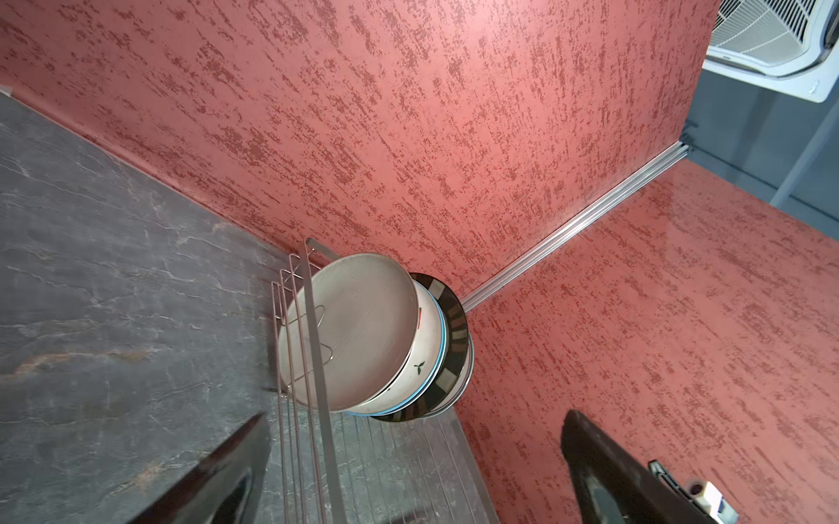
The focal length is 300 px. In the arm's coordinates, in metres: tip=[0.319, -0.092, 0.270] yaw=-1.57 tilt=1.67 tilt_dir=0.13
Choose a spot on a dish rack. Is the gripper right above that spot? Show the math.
Dish rack: at (365, 470)
Going straight down, the gripper lands: below the picture
Offset right in the picture: about 0.210 m
Offset up in the picture: about 0.251 m
Picture right, in the arm's axes = (cos(yaw), sin(yaw)) = (cos(-1.57), sin(-1.57)) = (0.001, -1.000)
Picture up, in the arm's axes = (-sin(yaw), cos(yaw)) = (1.000, 0.001)
Move = offset right * picture right + offset up * picture up = 0.210 * (0.001, -1.000) + 0.251 * (1.000, 0.001) = (0.251, -0.210) m
New position = tip + move = (0.319, -0.092) + (0.251, -0.210) = (0.570, -0.302) m
Length of the move = sqrt(0.251^2 + (-0.210)^2) = 0.327 m
Lined up (within 0.02 m)? 0.327 >= 0.02, so no
